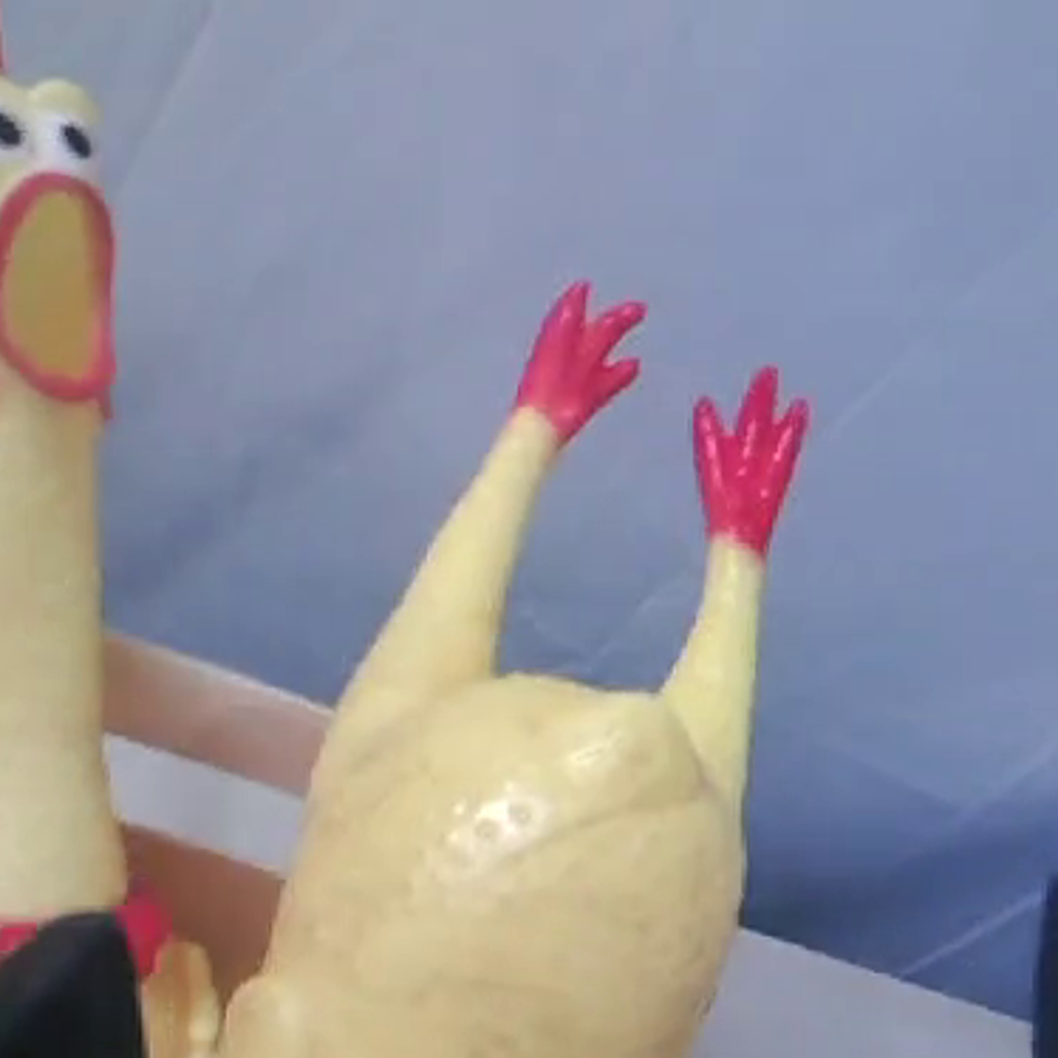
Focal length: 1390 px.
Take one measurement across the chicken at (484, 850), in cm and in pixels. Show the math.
Real size ~ 8.2 cm
Endpoints: (313, 789), (731, 938)
Apparent size = sqrt((731 - 313)**2 + (938 - 789)**2) = 444 px
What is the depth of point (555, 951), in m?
0.230
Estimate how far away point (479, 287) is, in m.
0.443
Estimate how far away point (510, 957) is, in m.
0.229
